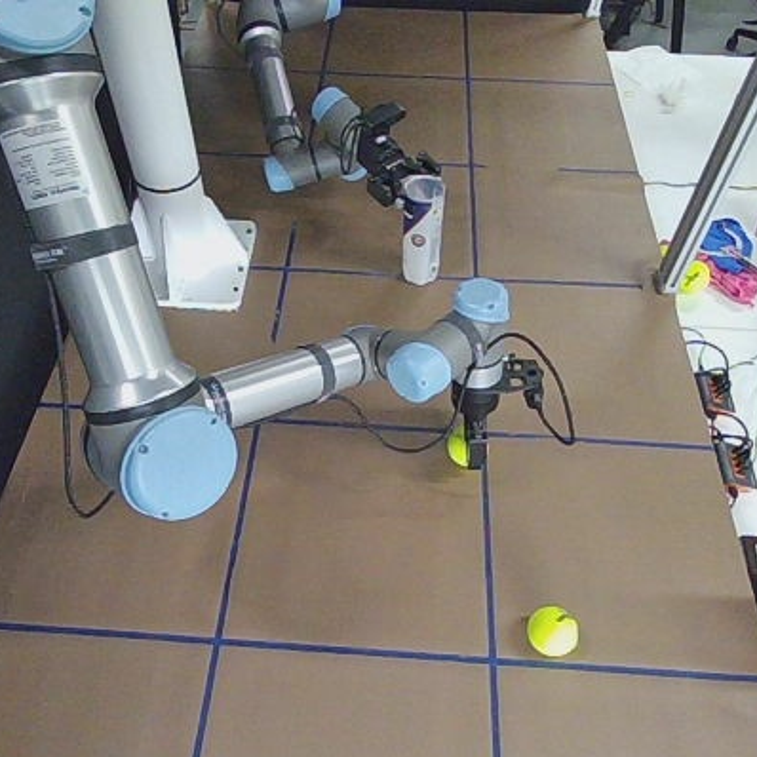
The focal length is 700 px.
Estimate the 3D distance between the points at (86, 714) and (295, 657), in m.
0.294
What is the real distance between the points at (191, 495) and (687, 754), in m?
0.747
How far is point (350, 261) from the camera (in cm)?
150.4
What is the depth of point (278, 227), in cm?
156.8
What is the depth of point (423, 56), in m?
2.006
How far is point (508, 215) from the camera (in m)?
1.592
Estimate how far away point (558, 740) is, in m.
0.948
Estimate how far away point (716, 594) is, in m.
1.066
